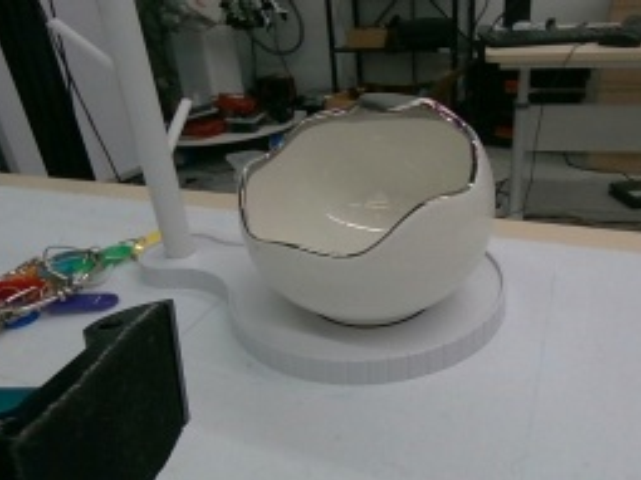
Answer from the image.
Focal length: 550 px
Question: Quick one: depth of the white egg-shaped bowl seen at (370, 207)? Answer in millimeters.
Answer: 319 millimeters

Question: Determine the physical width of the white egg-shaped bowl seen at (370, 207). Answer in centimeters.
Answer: 11.9 centimeters

